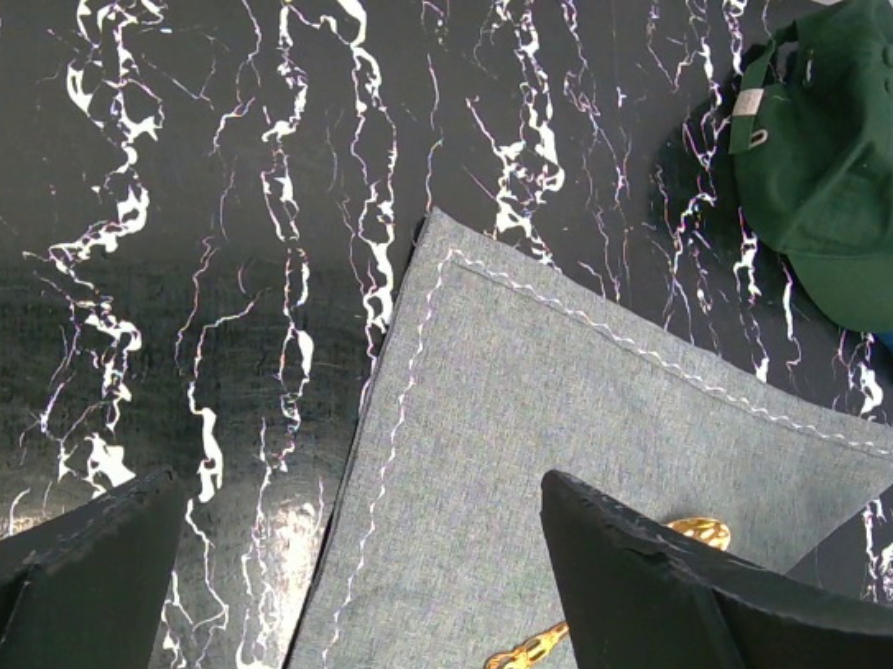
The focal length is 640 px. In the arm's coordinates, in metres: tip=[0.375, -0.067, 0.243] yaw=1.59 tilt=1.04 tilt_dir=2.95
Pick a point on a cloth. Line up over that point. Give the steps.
Cloth: pixel (515, 377)
Going straight down, the gripper lands at: (235, 488)
Error right in the picture ≈ 0.181 m
Error up in the picture ≈ 0.076 m
Picture right, in the arm's axes = (cos(yaw), sin(yaw)) = (cos(1.59), sin(1.59)) = (-0.019, 1.000)
Picture up, in the arm's axes = (-sin(yaw), cos(yaw)) = (-1.000, -0.019)
Move = error right × picture right + error up × picture up = 0.181 × (-0.019, 1.000) + 0.076 × (-1.000, -0.019) = (-0.079, 0.180) m
Goal = tip + move = (0.375, -0.067) + (-0.079, 0.180) = (0.296, 0.113) m
Length of the move = √((-0.079)² + 0.180²) = 0.197 m
Lined up before the move (within 0.02 m)? 0.197 ≥ 0.02, so no
